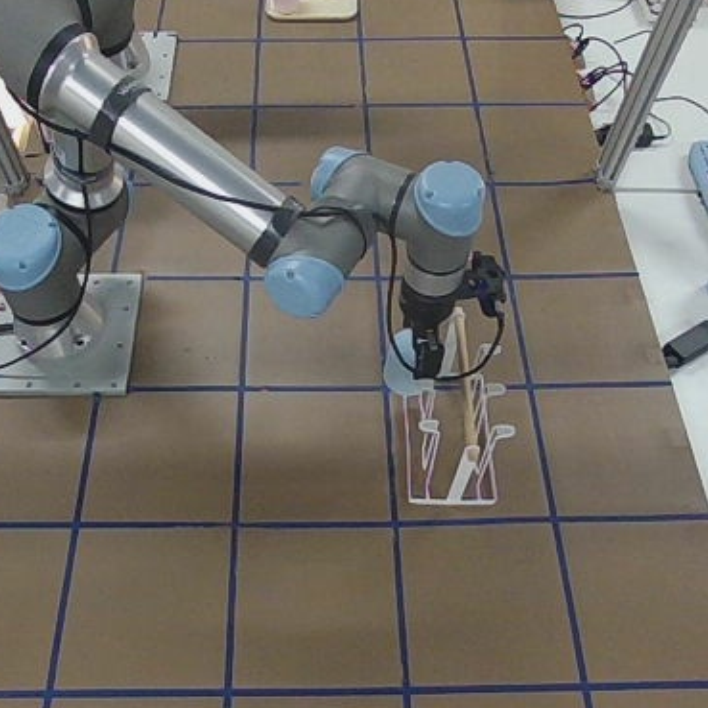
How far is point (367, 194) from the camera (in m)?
0.779
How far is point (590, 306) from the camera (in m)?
1.262
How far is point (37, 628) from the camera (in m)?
0.989
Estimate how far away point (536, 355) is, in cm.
121.6
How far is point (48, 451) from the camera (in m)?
1.126
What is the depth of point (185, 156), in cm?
71.0
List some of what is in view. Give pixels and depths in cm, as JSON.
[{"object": "aluminium frame post", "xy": [680, 16], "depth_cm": 110.2}]
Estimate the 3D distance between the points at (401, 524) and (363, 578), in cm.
10.1
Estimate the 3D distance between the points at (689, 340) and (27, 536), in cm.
118.6
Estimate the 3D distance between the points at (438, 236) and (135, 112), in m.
0.339
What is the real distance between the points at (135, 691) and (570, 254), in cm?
105.9
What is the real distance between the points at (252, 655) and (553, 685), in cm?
40.7
